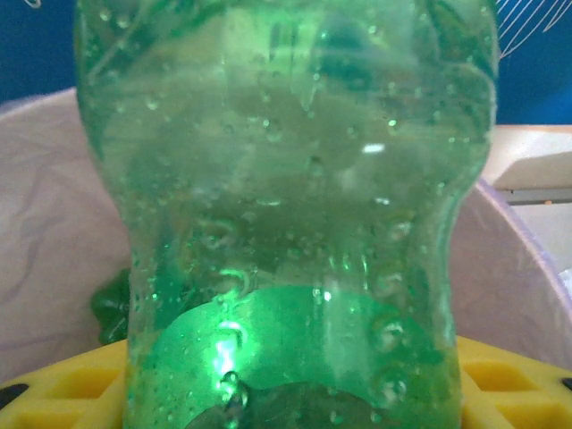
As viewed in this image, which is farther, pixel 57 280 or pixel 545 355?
pixel 57 280

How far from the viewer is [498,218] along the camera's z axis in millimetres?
149

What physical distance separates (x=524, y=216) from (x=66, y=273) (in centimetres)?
59.7

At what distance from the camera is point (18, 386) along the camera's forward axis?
0.210ft

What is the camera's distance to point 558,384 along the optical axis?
61 mm

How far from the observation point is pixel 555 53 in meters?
0.355

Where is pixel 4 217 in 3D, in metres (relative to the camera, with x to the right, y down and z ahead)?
(-0.131, 0.002, 0.161)

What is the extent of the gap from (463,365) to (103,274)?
24.3 centimetres

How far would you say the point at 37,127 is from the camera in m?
0.151

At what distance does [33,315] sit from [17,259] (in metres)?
0.043

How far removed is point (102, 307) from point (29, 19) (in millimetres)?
220

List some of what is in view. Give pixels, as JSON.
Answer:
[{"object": "green bottle", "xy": [286, 197]}]

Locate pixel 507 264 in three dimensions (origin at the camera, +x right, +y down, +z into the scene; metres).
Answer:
(0.094, 0.022, 0.148)

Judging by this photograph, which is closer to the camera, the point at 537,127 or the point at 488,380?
the point at 488,380

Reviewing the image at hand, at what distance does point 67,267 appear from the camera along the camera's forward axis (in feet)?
0.699

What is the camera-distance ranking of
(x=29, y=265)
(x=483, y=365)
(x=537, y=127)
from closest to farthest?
(x=483, y=365) < (x=29, y=265) < (x=537, y=127)

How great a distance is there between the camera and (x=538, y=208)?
54.8 cm

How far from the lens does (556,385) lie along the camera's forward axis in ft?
0.200
